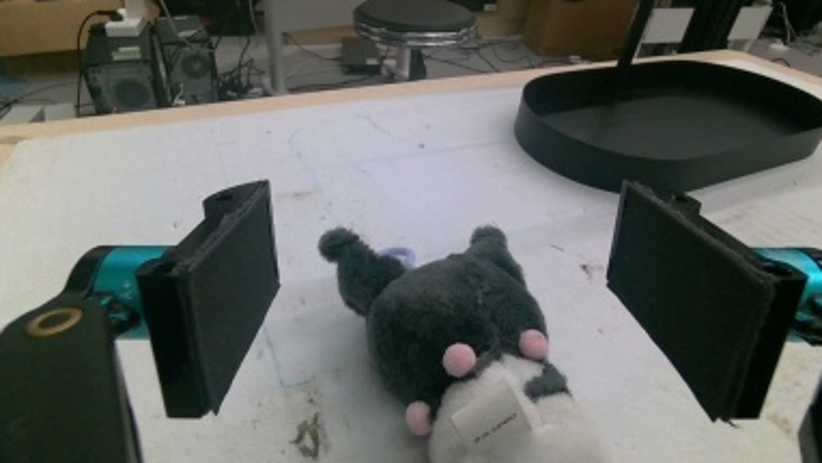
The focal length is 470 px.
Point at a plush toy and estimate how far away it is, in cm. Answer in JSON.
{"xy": [457, 339], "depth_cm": 15.3}
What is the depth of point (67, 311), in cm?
6.5
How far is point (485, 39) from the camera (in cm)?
268.9
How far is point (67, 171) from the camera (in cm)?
30.1
